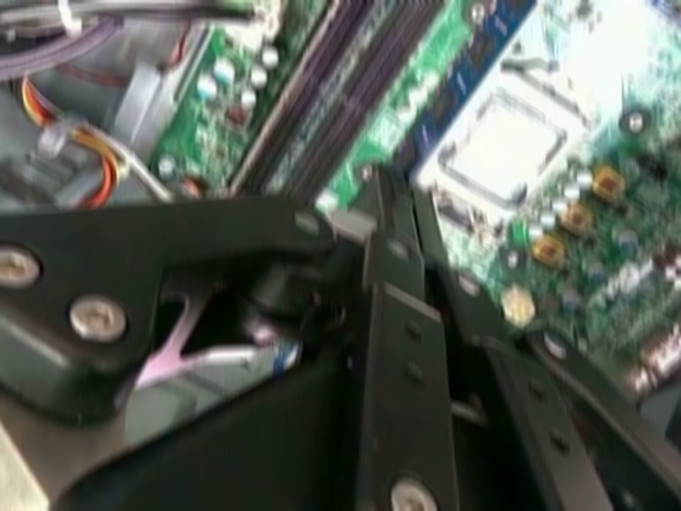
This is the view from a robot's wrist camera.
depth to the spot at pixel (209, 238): 10.0 centimetres
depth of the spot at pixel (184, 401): 32.3 centimetres
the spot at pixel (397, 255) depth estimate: 12.2 centimetres
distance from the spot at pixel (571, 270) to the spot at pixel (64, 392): 24.3 centimetres
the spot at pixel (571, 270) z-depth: 27.3 centimetres
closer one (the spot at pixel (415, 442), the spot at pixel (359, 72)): The spot at pixel (415, 442)
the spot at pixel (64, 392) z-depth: 7.1 centimetres
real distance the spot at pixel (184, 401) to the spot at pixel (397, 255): 23.4 centimetres
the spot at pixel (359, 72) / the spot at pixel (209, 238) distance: 15.0 centimetres
